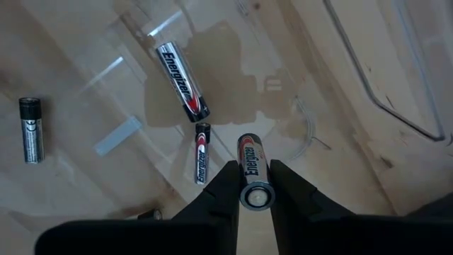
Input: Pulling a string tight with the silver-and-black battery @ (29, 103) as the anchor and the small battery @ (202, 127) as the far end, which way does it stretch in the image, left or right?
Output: right
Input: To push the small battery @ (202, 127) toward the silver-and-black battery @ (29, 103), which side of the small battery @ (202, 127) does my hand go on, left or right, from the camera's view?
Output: right
